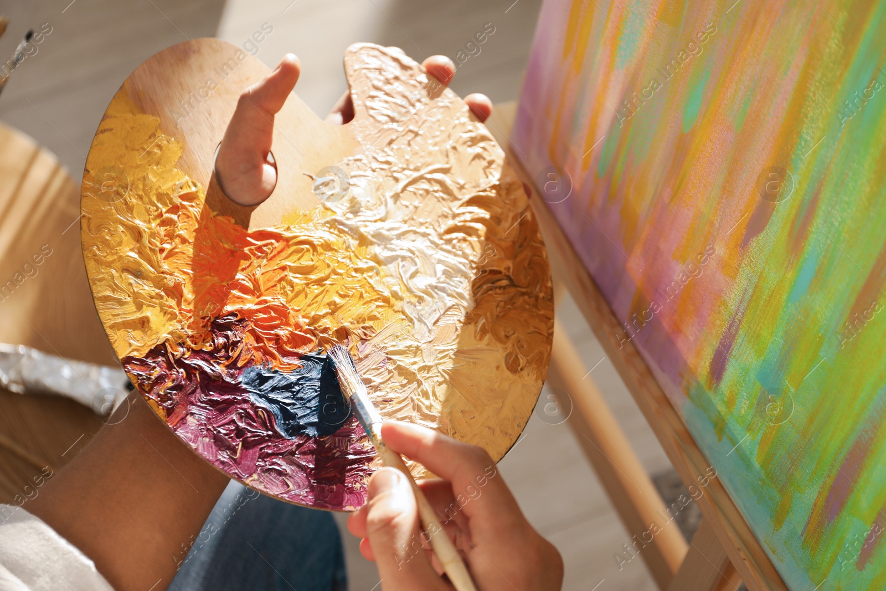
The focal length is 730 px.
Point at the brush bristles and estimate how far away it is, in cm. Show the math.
Pixel: (345, 370)
Endpoints: (335, 344), (354, 394)
Apparent size = √((354 − 335)² + (394 − 344)²) = 53 px
Actual size ≈ 2.7 cm
Depth = focal length × actual size ÷ apparent size = 730 × 2.7 ÷ 53 = 37.2 cm
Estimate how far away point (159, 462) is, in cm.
39.7
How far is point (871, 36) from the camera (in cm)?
26.6
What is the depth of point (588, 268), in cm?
44.7
